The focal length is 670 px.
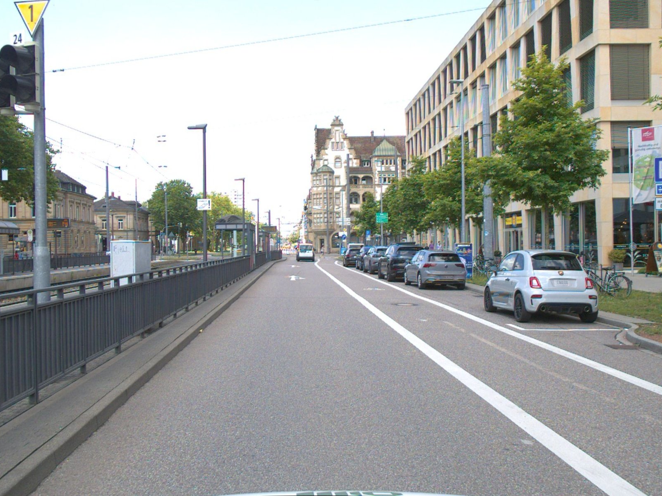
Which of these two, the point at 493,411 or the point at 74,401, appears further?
the point at 493,411

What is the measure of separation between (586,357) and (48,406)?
731 centimetres

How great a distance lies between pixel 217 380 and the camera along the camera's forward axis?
7.75 meters

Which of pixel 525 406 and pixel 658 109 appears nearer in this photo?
pixel 525 406

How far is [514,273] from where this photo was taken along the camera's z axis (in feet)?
49.4

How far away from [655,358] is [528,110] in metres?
16.4

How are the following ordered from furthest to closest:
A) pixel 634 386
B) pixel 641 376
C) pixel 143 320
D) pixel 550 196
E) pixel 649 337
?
pixel 550 196 → pixel 649 337 → pixel 143 320 → pixel 641 376 → pixel 634 386

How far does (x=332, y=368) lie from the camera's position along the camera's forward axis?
8631 mm

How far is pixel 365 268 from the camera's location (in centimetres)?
4153

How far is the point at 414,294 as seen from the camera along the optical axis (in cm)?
2274

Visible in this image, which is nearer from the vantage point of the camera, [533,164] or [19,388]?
[19,388]

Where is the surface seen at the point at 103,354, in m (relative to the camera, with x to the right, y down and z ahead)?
(-2.68, 1.19, 7.80)

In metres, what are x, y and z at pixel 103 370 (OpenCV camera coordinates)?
(-2.60, 1.33, 7.56)

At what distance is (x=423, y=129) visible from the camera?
8017 cm

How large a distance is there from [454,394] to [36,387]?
413 centimetres

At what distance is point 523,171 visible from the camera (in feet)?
81.3

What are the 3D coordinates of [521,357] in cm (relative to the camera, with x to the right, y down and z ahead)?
(272, 150, 964)

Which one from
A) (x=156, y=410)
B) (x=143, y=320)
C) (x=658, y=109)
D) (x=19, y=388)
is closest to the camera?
(x=19, y=388)

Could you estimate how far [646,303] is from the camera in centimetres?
1821

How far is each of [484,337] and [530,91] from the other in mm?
15851

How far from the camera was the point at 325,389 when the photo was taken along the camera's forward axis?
23.8 ft

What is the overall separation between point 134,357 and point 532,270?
9025 mm

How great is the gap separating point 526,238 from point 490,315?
3114 cm
